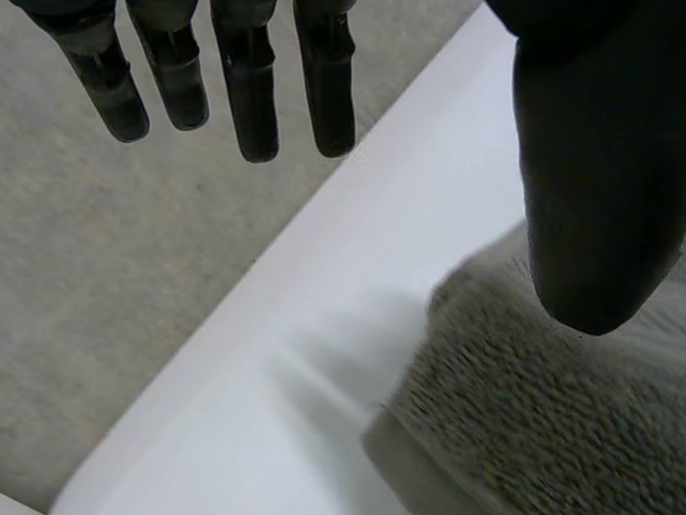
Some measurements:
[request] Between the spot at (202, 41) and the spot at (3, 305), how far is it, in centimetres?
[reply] Around 33cm.
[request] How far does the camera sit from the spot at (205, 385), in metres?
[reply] The camera is 0.40m from the spot at (205, 385).
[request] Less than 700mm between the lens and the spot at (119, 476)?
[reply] yes
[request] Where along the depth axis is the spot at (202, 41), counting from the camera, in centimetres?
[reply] The camera is 50cm from the spot at (202, 41).
